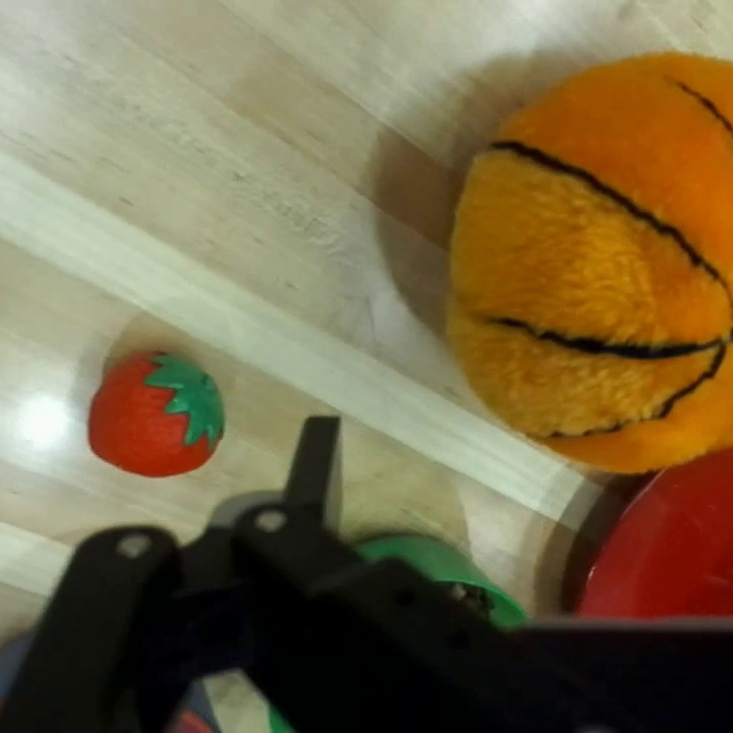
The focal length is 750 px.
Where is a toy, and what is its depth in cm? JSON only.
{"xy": [665, 264], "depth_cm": 20.0}
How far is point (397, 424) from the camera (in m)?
0.321
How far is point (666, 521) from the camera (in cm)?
37.0
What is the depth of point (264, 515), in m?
0.113
